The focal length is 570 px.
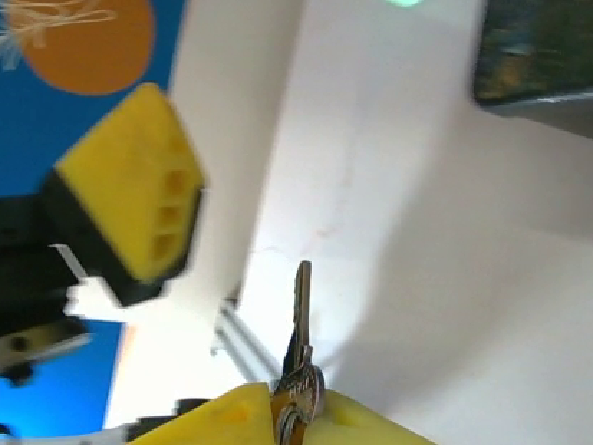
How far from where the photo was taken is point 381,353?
42.3cm

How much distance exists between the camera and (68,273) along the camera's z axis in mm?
204

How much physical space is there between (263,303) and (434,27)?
1.159ft

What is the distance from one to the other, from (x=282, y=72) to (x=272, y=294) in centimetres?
29.0

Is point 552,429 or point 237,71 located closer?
point 552,429

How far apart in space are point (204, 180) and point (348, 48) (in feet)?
1.307

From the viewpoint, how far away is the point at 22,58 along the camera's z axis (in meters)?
0.616

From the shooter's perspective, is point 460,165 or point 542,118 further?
point 460,165

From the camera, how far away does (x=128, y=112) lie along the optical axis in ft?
0.592

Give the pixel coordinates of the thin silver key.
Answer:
(302, 312)

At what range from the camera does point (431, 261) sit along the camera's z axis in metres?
0.385

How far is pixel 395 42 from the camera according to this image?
1.549 ft

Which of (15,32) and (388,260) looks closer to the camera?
(388,260)

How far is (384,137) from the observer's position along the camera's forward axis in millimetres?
466

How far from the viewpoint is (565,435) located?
27.5 cm

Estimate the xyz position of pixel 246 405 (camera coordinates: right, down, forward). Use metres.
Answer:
(-0.007, 0.027, 0.084)

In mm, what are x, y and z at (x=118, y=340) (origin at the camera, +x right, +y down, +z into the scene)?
(-227, 151, 715)

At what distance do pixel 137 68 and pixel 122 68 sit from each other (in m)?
0.017
